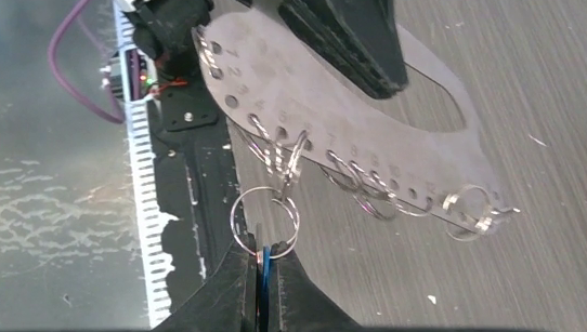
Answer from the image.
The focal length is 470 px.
1. I need to know if pixel (48,62) is closer than 200 cm to the camera. Return a boolean.
true
2. I'd like the distance from the camera to pixel (186,30). (Unit: centimetres) Just the number.
51.9
3. Estimate the camera's range to pixel (498,108). (Unit: centimetres) Just the number.
60.7
4. From the camera, how far is pixel (94,83)? (Unit: centimetres) Just the number.
62.4
